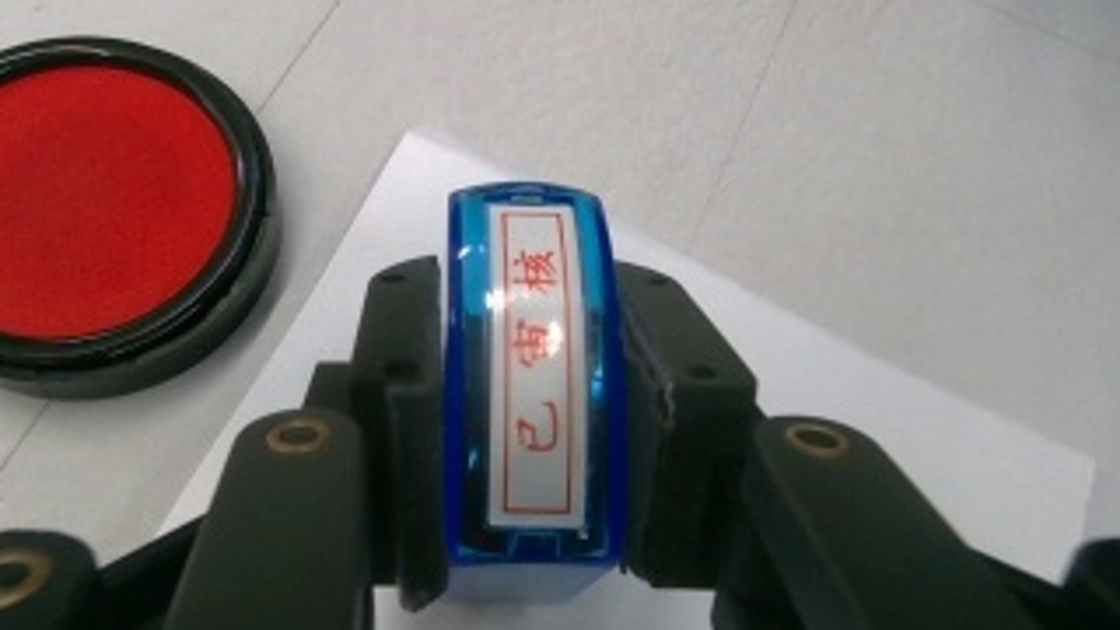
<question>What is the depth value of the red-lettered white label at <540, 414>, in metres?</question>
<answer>0.091 m</answer>
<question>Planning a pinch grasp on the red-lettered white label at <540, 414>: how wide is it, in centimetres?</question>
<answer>1.1 cm</answer>
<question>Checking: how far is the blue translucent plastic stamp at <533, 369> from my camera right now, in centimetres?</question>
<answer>9.1 cm</answer>
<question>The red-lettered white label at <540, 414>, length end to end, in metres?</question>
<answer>0.040 m</answer>
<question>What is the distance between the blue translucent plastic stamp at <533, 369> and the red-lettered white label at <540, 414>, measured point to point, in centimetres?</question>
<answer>0.6 cm</answer>
